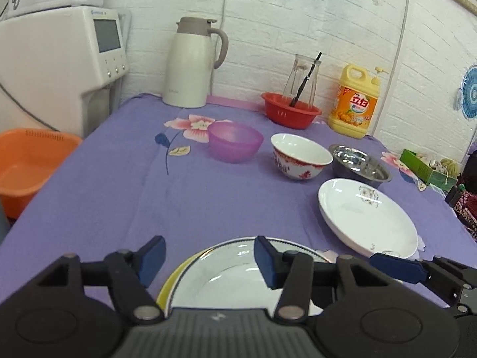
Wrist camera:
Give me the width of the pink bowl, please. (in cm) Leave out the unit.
8.6
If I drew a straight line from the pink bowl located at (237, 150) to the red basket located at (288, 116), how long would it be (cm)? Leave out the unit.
31.2
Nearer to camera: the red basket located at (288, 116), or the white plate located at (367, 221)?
white plate
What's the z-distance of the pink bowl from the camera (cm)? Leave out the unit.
39.1
